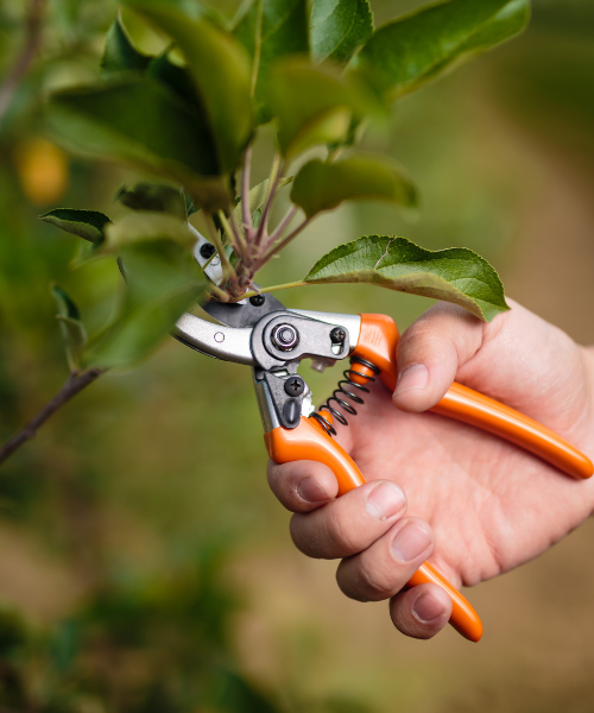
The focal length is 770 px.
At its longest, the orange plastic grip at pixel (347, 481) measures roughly 0.11m.
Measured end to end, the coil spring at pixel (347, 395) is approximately 0.03m.
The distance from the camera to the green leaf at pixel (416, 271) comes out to 0.25m.
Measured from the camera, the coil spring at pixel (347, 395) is 0.32m away.
